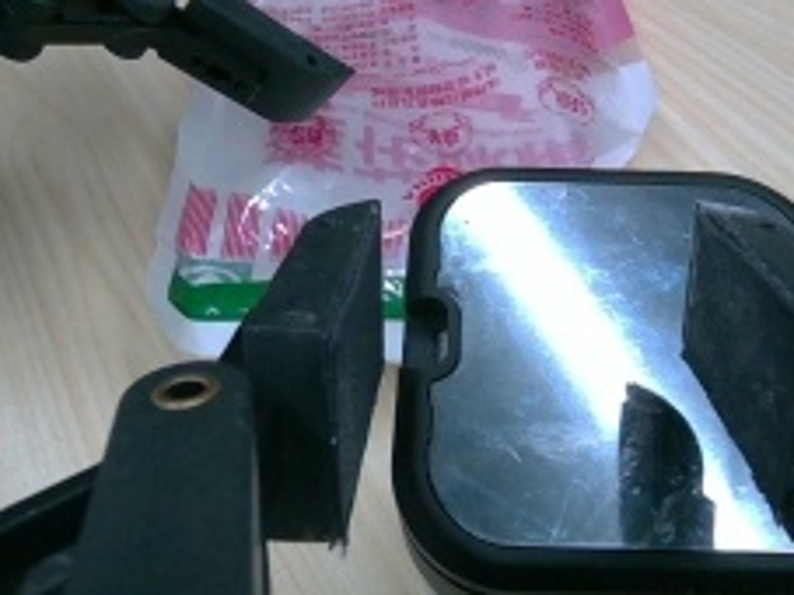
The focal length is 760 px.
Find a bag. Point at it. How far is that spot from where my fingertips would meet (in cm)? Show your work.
Where the fingertips would meet: at (531, 257), depth ≈ 11.2 cm
Bag: at (484, 40), depth ≈ 25.4 cm
Ahead = object depth - fingertip depth = 25.4 - 11.2 = 14.2 cm
Right of the fingertips ≈ -0.4 cm
Down from the fingertips ≈ -6.4 cm
Distance = sqrt(ahead^2 + right^2 + down^2) = sqrt(14.2^2 + (-0.4)^2 + (-6.4)^2) = 15.6 cm
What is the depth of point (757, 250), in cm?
8.6
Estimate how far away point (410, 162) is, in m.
0.228
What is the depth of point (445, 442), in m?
0.117
